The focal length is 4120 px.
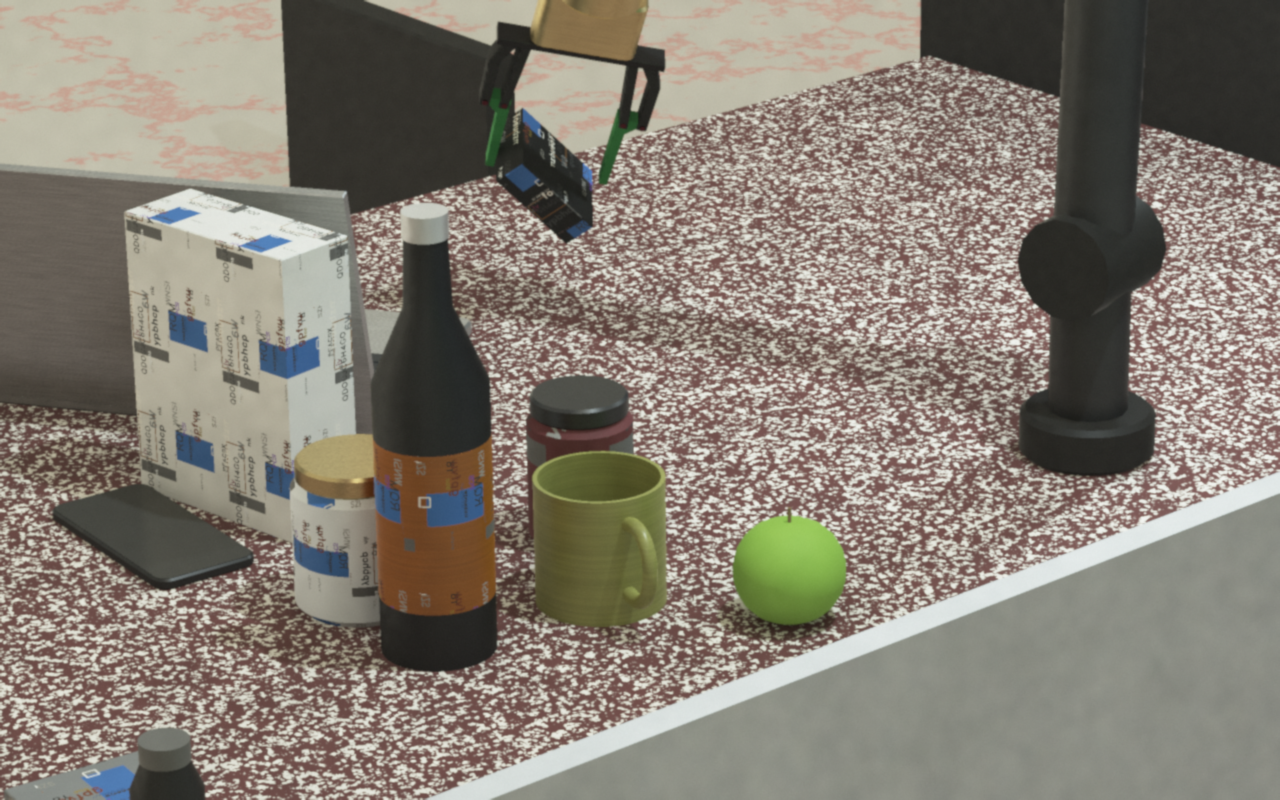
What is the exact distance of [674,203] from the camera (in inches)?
137.56

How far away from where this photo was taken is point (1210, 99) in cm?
360.3

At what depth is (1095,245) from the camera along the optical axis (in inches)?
112.94

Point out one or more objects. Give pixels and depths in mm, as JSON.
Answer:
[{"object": "box", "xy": [545, 176], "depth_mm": 3175}, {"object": "mug", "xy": [600, 538], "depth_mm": 2690}]

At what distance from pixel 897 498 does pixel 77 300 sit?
0.619 m

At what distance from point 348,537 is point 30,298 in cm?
45.4

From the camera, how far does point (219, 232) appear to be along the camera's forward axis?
9.243 ft

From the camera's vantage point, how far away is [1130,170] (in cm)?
287.8

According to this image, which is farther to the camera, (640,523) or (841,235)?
(841,235)

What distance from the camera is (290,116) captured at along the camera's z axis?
19.571 ft

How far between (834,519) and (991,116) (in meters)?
0.914

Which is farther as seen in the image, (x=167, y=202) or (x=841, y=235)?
(x=841, y=235)

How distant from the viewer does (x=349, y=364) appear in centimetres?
284.1

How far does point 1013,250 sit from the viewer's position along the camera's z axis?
3375 millimetres

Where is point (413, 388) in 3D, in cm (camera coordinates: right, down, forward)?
(-14.2, -0.7, 258.6)

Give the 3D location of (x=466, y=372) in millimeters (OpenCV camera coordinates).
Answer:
(-109, -17, 2595)

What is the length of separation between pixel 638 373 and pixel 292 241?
41.8 cm

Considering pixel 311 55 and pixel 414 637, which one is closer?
pixel 414 637
